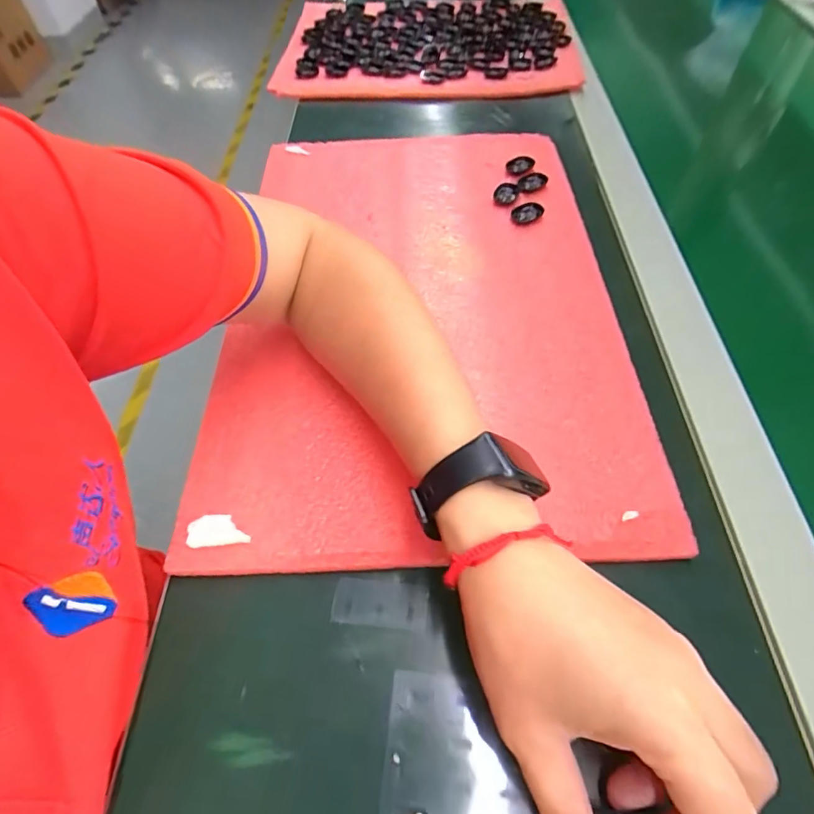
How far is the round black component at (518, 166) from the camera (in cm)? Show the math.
Edge pixels: (506, 172), (533, 159)
True size ≈ 2.7 cm
Apparent size = √((533 - 506)² + (172 - 159)²) = 30 px
Focal length ≈ 500 px
Depth = focal length · true size / apparent size = 500 · 2.7 / 30 = 45.0 cm
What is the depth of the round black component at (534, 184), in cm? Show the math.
Edge pixels: (518, 189), (546, 175)
True size ≈ 2.7 cm
Apparent size = √((546 - 518)² + (189 - 175)²) = 31 px
Depth = focal length · true size / apparent size = 500 · 2.7 / 31 = 43.5 cm
